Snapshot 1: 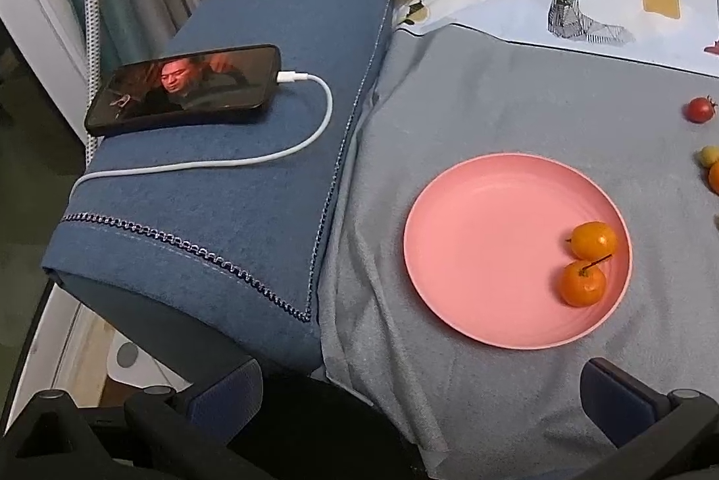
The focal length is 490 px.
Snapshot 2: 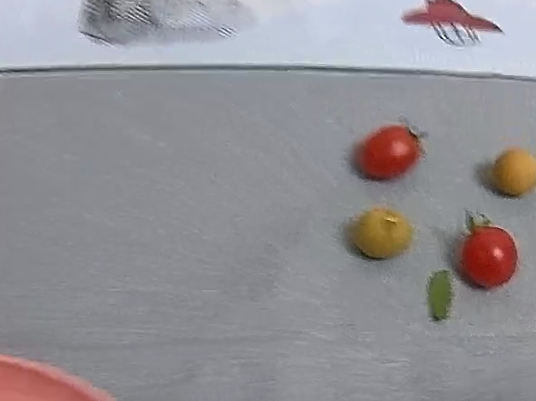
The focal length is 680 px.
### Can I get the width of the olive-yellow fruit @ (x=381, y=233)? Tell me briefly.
Around 2.9 centimeters across.

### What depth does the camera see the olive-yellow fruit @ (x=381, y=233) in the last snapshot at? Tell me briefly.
Maybe 34.6 centimeters.

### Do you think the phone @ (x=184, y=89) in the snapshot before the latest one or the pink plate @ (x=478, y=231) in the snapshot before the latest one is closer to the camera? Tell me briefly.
The phone, by the look of it.

